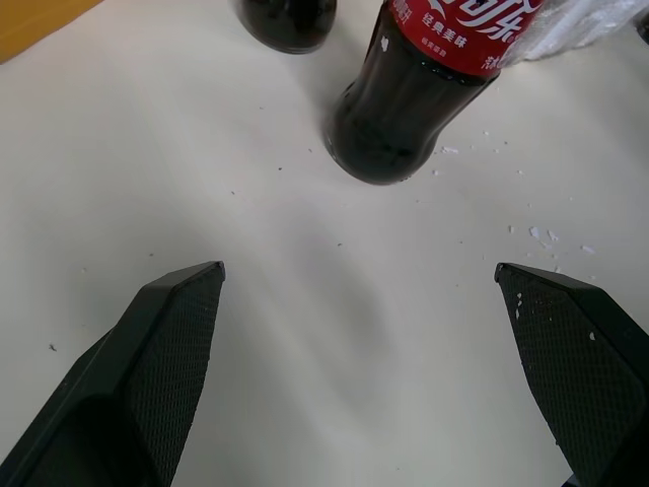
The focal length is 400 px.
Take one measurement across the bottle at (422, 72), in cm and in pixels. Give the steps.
True size ~ 4.8 cm
Endpoints: (371, 41), (469, 101)
Size in the image = sqrt((469 - 371)**2 + (101 - 41)**2) = 115 px
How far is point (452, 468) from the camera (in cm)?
16.0
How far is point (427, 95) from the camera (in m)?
0.158
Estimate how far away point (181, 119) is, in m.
0.189
